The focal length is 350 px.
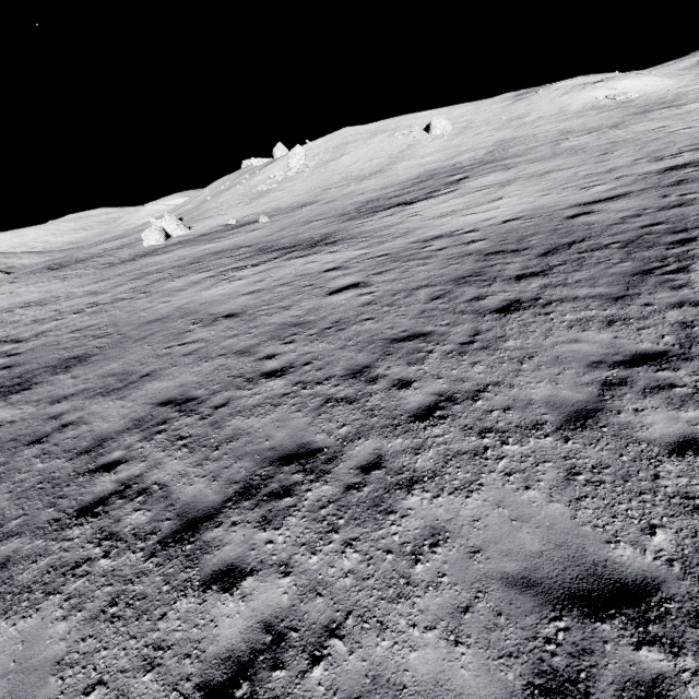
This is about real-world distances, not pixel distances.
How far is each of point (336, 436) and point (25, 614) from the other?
4556mm

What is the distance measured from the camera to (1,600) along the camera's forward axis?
468cm

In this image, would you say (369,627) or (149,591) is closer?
(369,627)

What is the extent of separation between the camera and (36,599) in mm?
4562

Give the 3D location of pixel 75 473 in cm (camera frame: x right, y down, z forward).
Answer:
(-534, 242, 682)

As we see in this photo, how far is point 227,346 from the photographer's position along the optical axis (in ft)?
35.2

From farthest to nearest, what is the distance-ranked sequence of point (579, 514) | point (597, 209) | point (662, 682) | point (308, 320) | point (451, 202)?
point (451, 202)
point (597, 209)
point (308, 320)
point (579, 514)
point (662, 682)

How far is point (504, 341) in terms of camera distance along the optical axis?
723 centimetres

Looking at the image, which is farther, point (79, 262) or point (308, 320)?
point (79, 262)

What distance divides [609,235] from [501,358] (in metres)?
7.93

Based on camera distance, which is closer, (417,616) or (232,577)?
(417,616)

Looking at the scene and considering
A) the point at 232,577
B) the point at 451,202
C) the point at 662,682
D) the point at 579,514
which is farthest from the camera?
the point at 451,202

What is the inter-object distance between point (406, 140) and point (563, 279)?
54944 mm

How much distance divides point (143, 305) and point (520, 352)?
732 inches

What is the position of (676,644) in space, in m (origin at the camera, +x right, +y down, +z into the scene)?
(2.59, 2.34, 2.77)

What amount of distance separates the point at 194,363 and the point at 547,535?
30.9 ft

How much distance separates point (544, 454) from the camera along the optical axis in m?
4.60

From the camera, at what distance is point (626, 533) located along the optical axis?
3.55 meters

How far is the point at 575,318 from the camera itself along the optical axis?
7.34 meters

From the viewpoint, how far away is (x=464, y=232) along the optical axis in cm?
1573

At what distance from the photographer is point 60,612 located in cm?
432

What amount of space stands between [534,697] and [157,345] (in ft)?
42.9

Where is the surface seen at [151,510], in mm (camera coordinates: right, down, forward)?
(-3093, 2514, 5453)
